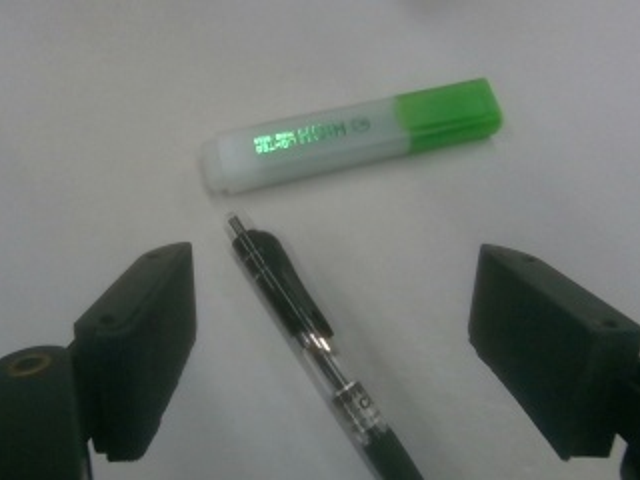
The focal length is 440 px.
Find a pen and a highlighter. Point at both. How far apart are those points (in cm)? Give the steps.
Pen: pixel (257, 245), depth ≈ 16.4 cm
Highlighter: pixel (305, 145), depth ≈ 17.0 cm
Gap across the image ≈ 4.3 cm
Depth gap = 17.0 - 16.4 = 0.6 cm
Total distance = √(gap across the image² + depth gap²) = √(4.3² + 0.6²) = 4.3 cm
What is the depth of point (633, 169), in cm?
17.8
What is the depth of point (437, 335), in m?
0.161
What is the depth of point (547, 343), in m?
0.073
